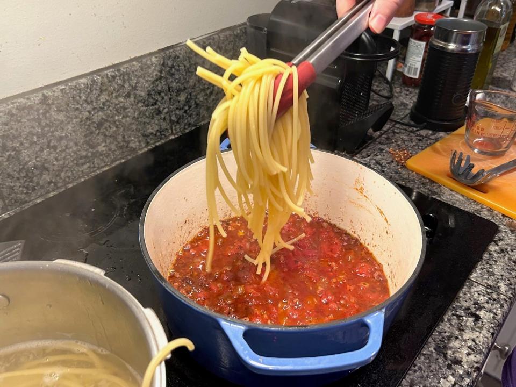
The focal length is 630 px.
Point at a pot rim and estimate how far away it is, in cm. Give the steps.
Pixel: (263, 325)
Edges: (144, 256), (420, 269)
Size in pixels = √((420 - 144)² + (269 - 256)²) = 276 px
Physical size ≈ 28.4 cm
Depth = focal length · physical size / size in pixels = 630 · 28.4 / 276 = 64.8 cm
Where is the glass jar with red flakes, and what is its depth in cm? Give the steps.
Pixel: (418, 47)
Edges: (408, 85), (428, 12)
Size in pixels = √((428 - 408)² + (85 - 12)²) = 76 px
Physical size ≈ 13.8 cm
Depth = focal length · physical size / size in pixels = 630 · 13.8 / 76 = 114.4 cm
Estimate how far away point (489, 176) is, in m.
0.939
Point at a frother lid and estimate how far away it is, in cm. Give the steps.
Pixel: (458, 35)
Edges: (434, 35), (485, 35)
Size in pixels = 485 - 434 = 51 px
Physical size ≈ 8.2 cm
Depth = focal length · physical size / size in pixels = 630 · 8.2 / 51 = 101.3 cm
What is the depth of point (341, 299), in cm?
79.6
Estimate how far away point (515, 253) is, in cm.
85.0
